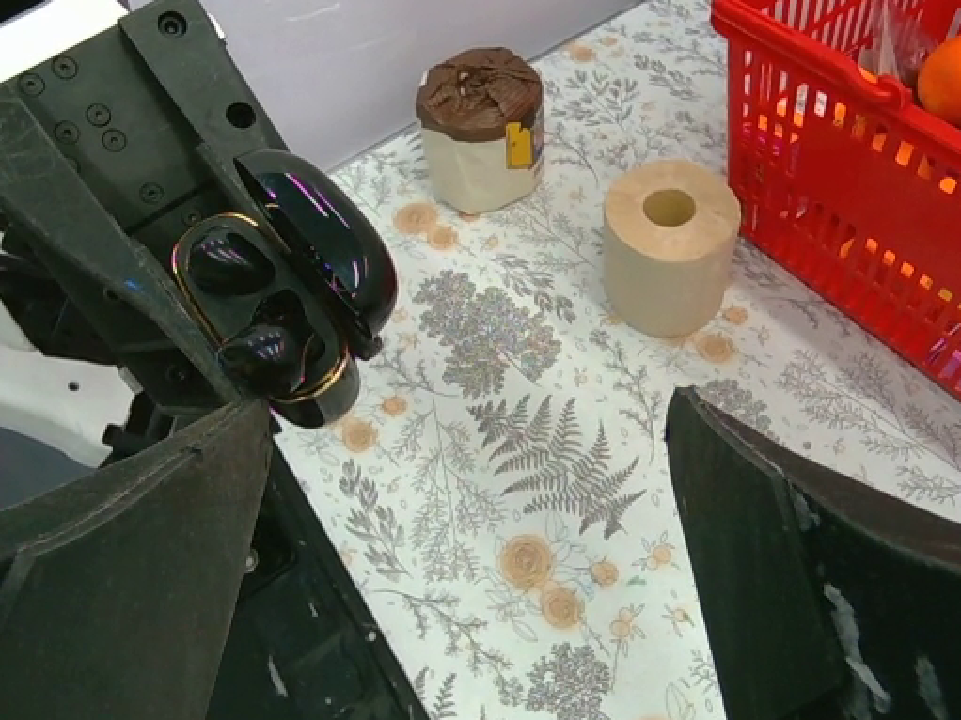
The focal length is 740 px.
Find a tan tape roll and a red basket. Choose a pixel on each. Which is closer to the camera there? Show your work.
Tan tape roll: pixel (672, 215), depth ≈ 59.4 cm
Red basket: pixel (922, 232), depth ≈ 48.4 cm
Depths: 48.4 < 59.4
Answer: red basket
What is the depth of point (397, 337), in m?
0.676
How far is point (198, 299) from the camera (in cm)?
16.5
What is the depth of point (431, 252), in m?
0.727
